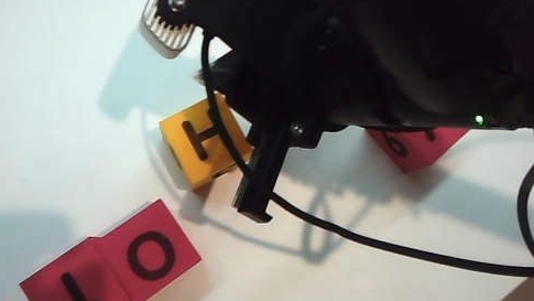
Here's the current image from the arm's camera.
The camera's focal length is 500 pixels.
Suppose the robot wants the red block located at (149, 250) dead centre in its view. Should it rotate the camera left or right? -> Left
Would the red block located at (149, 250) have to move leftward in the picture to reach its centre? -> No
